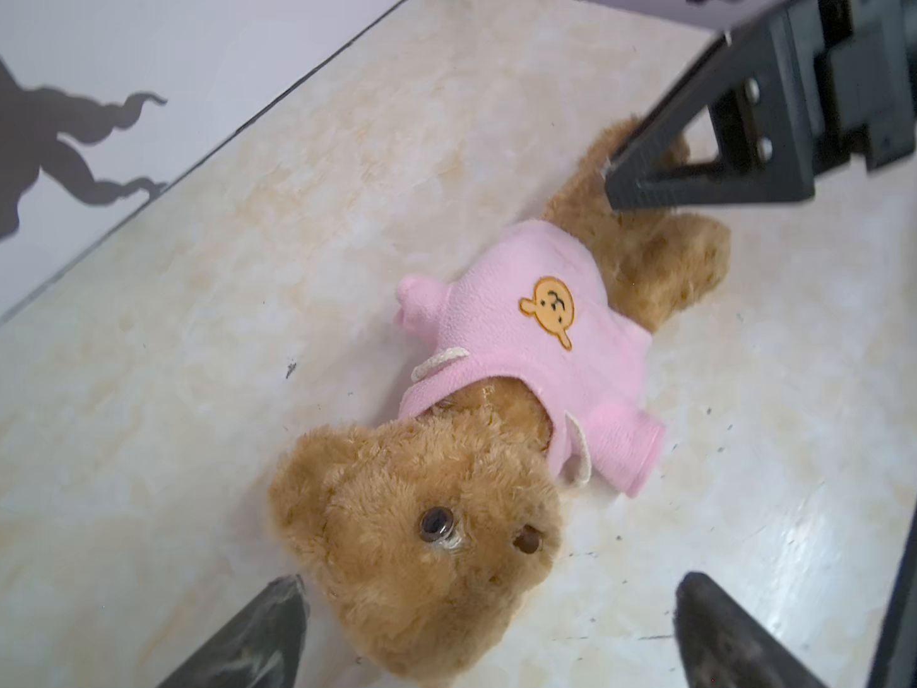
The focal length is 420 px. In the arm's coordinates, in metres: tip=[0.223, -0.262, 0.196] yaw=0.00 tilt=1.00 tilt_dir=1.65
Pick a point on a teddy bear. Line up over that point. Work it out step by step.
Teddy bear: at (417, 524)
Spot straight below the gripper: (510, 614)
Offset right in the image ≈ -0.037 m
Offset up in the image ≈ 0.031 m
Image right, in the arm's axes = (cos(yaw), sin(yaw)) = (cos(0.00), sin(0.00)) = (1.000, 0.000)
Image up, in the arm's axes = (-sin(yaw), cos(yaw)) = (0.000, 1.000)
Move = offset right * image right + offset up * image up = -0.037 * (1.000, 0.000) + 0.031 * (0.000, 1.000) = (-0.037, 0.031) m
New position = tip + move = (0.223, -0.262) + (-0.037, 0.031) = (0.186, -0.231) m
Distance to move = sqrt((-0.037)^2 + 0.031^2) = 0.048 m
Lined up before moving (within 0.02 m)? 0.048 >= 0.02, so no
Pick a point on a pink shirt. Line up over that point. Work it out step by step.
Pink shirt: at (527, 329)
Spot straight below the gripper: (510, 614)
Offset right in the image ≈ 0.015 m
Offset up in the image ≈ 0.123 m
Image right, in the arm's axes = (cos(yaw), sin(yaw)) = (cos(0.00), sin(0.00)) = (1.000, 0.000)
Image up, in the arm's axes = (-sin(yaw), cos(yaw)) = (0.000, 1.000)
Move = offset right * image right + offset up * image up = 0.015 * (1.000, 0.000) + 0.123 * (0.000, 1.000) = (0.015, 0.123) m
New position = tip + move = (0.223, -0.262) + (0.015, 0.123) = (0.238, -0.139) m
Distance to move = sqrt(0.015^2 + 0.123^2) = 0.124 m
Lined up before moving (within 0.02 m)? 0.124 >= 0.02, so no
